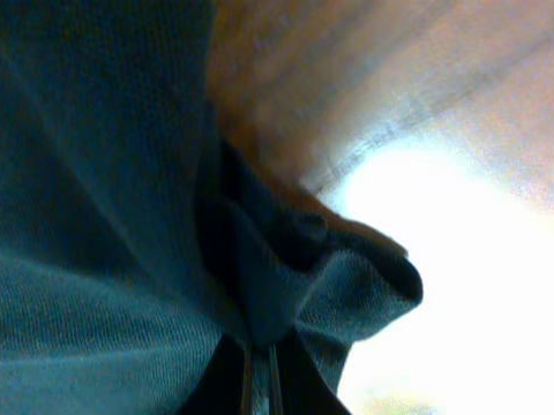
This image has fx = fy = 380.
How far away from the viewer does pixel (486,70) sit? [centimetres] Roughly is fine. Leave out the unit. 7
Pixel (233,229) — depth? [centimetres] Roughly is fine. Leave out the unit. 9
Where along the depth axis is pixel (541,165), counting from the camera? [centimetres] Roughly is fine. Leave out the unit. 8
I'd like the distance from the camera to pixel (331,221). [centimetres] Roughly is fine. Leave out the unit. 9
